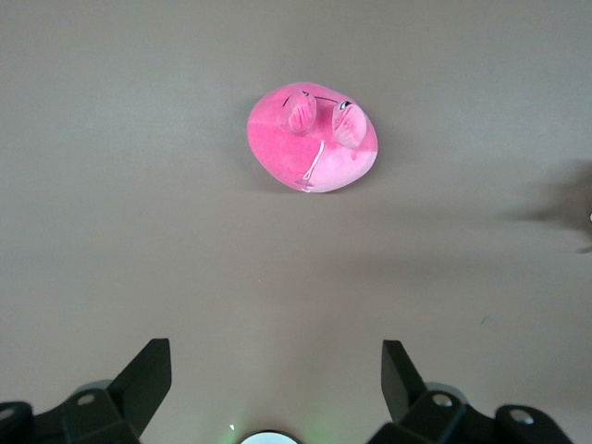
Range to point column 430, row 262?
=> That's 24.8in.
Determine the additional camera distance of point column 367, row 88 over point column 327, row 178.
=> Something like 3.4in.
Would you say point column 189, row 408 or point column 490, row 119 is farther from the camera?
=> The more distant is point column 189, row 408.
